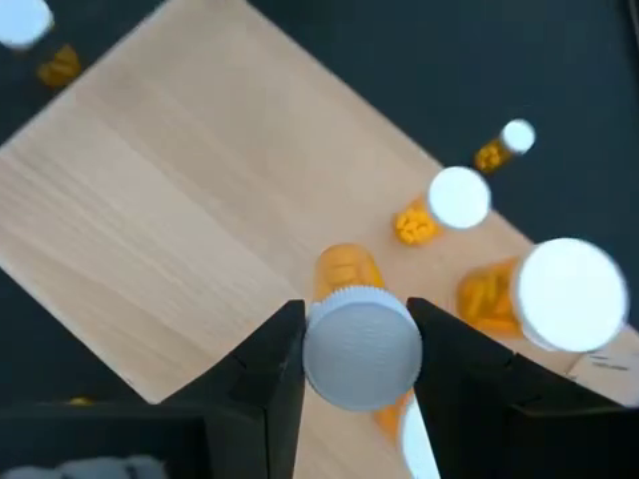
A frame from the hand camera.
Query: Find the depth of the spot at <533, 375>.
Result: 2.6 in
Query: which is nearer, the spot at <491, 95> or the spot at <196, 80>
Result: the spot at <196, 80>
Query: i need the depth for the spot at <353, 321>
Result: 3.6 in
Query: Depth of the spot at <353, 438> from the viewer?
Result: 8.4 in
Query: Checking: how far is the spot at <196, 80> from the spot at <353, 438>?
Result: 8.1 in
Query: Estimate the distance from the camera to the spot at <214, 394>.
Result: 2.4 in
